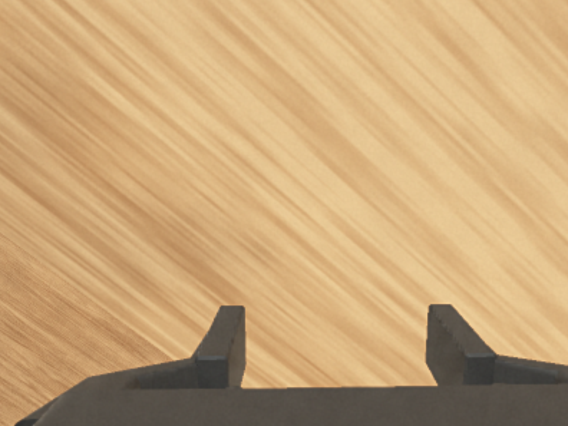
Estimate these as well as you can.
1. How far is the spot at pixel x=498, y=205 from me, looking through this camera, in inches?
6.7 in.
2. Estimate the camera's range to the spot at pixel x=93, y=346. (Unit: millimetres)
1238 mm.
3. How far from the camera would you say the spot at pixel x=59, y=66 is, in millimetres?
189 mm.
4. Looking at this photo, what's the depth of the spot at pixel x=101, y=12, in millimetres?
177 mm.
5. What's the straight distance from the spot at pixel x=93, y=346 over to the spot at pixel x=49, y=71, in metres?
1.182 m.
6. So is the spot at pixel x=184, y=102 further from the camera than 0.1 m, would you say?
Yes.
